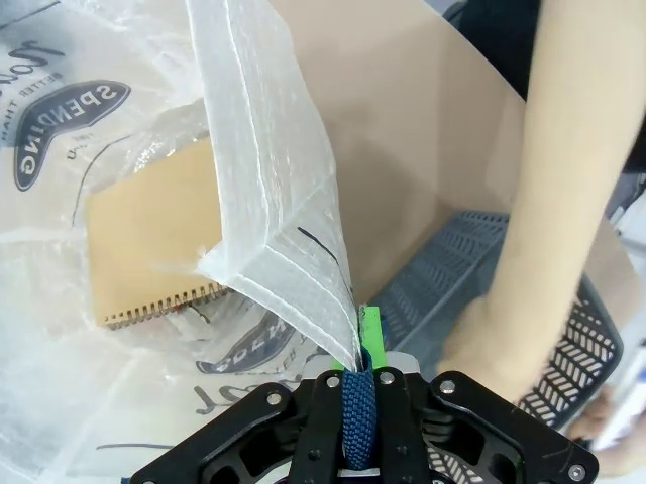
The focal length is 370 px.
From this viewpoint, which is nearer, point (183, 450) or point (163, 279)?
point (183, 450)

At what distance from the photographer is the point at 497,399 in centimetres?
8.7

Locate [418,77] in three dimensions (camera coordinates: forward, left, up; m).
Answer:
(0.346, -0.106, 0.184)

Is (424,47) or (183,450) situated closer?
(183,450)

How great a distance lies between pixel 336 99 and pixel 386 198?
113 mm

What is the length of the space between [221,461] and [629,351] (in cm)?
57.9

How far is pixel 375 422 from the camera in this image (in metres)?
0.089

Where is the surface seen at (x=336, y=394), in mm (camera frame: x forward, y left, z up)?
(99, -6, -40)

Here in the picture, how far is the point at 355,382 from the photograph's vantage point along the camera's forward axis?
102mm

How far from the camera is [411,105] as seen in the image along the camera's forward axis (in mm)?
351

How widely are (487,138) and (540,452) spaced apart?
14.02 inches

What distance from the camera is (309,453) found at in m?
0.078

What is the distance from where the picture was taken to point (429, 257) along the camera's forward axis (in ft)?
1.103

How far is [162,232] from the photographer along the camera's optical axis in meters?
0.223

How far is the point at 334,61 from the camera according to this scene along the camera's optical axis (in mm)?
348

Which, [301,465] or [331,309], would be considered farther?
[331,309]

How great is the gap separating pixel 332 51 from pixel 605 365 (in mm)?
438

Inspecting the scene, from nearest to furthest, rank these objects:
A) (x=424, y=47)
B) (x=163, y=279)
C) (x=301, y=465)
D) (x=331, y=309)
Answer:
(x=301, y=465) → (x=331, y=309) → (x=163, y=279) → (x=424, y=47)

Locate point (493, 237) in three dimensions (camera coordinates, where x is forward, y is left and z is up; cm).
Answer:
(25.1, -13.0, 1.2)

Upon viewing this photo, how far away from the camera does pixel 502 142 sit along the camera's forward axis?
1.155ft

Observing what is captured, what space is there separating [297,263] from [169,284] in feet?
0.452

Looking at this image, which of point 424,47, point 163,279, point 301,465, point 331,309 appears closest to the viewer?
point 301,465

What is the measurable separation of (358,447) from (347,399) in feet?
0.048
